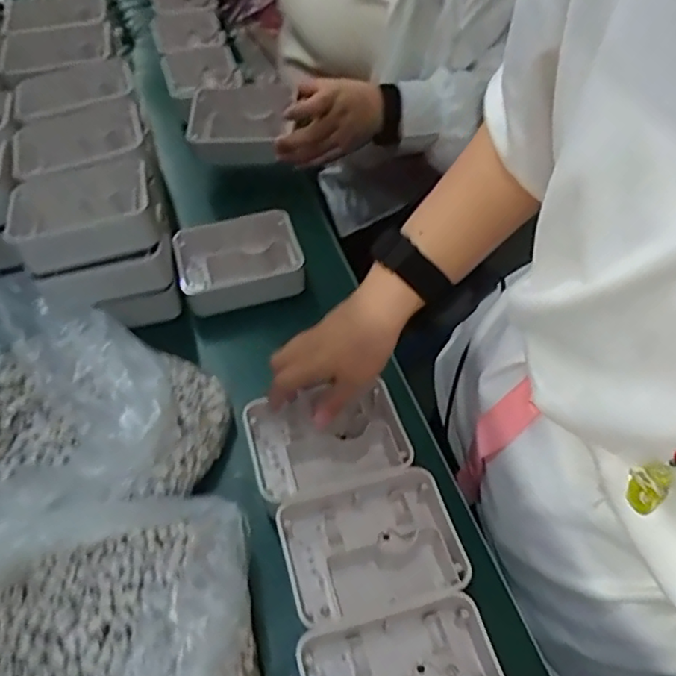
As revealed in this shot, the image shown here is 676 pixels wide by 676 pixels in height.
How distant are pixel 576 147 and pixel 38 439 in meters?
0.45

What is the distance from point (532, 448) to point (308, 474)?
0.20 metres

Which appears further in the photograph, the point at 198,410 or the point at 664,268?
the point at 198,410

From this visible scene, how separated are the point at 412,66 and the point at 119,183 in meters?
0.41

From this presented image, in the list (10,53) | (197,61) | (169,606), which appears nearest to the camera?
(169,606)

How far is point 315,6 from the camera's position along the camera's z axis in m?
0.83

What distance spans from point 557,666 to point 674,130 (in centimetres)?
38.2

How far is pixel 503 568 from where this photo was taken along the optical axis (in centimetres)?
44.9

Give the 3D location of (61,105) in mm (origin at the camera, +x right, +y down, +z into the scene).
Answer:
(-294, -246, 630)

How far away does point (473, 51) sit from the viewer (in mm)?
751

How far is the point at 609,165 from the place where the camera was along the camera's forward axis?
8.48 inches

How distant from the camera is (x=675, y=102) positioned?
0.617 ft

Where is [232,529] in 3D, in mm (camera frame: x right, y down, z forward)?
(-78, 141, 418)

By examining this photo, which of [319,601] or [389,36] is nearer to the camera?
[319,601]

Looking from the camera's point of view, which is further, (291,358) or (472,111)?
(472,111)

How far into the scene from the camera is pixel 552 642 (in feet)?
1.36

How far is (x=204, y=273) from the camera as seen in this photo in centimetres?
63.3

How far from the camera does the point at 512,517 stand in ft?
1.28

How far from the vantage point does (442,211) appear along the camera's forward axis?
0.41 metres

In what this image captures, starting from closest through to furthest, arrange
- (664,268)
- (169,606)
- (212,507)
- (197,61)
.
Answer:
1. (664,268)
2. (169,606)
3. (212,507)
4. (197,61)

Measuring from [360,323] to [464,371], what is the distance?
13.1 centimetres

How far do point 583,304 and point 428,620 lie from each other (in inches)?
11.08

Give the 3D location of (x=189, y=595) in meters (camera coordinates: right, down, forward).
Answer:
(-0.096, 0.167, 0.363)
